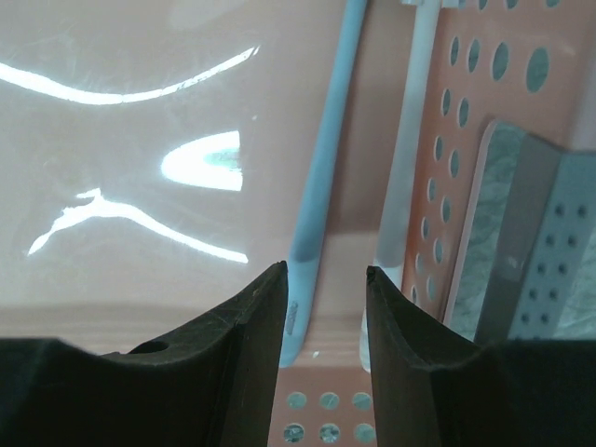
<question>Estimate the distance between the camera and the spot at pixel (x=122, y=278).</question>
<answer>Approximately 7.2 inches.</answer>
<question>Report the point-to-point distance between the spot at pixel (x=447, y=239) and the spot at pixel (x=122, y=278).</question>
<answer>Approximately 5.4 inches.</answer>
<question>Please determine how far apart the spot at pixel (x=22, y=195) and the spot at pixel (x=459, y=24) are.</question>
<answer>Approximately 6.7 inches.</answer>
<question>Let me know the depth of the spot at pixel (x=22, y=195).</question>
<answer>Approximately 6.6 inches.</answer>
